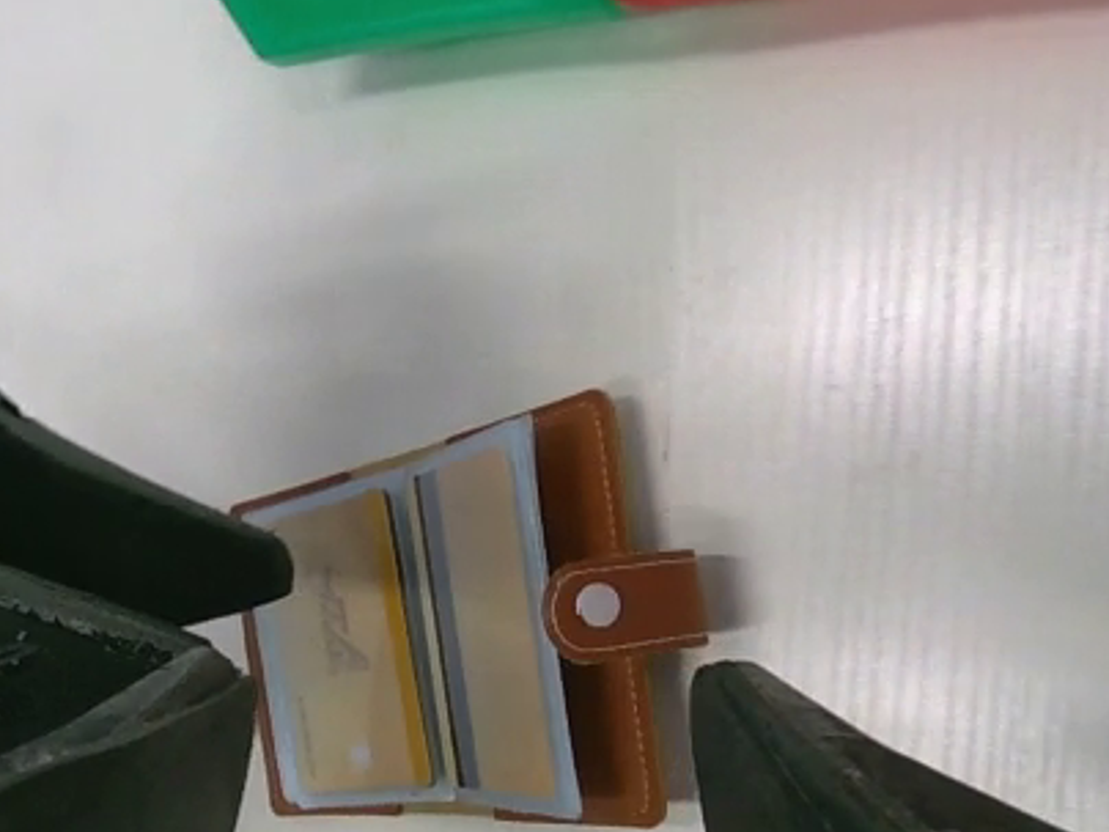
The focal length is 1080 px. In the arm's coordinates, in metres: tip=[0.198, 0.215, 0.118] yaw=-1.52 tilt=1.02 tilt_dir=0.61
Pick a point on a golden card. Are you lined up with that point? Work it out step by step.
Golden card: at (336, 652)
Spot straight below the gripper: (815, 602)
Gap right in the picture ~ -0.146 m
Gap up in the picture ~ -0.027 m
Picture right, in the arm's axes = (cos(yaw), sin(yaw)) = (cos(-1.52), sin(-1.52)) = (0.051, -0.999)
Picture up, in the arm's axes = (-sin(yaw), cos(yaw)) = (0.999, 0.051)
Move = gap right * picture right + gap up * picture up = -0.146 * (0.051, -0.999) + (-0.027) * (0.999, 0.051) = (-0.034, 0.144) m
Goal = tip + move = (0.198, 0.215) + (-0.034, 0.144) = (0.164, 0.359) m
Distance to move = sqrt((-0.034)**2 + 0.144**2) = 0.148 m
Lined up (within 0.02 m)? 0.148 >= 0.02, so no
